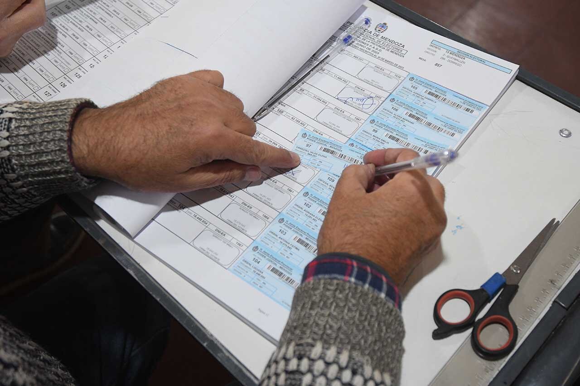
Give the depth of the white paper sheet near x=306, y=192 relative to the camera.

about 51.1 centimetres

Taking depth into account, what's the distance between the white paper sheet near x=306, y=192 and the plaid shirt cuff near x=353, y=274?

about 11.1 centimetres

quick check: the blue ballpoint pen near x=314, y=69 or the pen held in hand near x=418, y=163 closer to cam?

the pen held in hand

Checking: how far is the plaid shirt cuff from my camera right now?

about 42.2 centimetres

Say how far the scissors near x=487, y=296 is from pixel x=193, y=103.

about 28.2 centimetres

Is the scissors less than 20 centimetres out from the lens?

no

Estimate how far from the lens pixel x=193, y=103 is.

about 49.9 centimetres

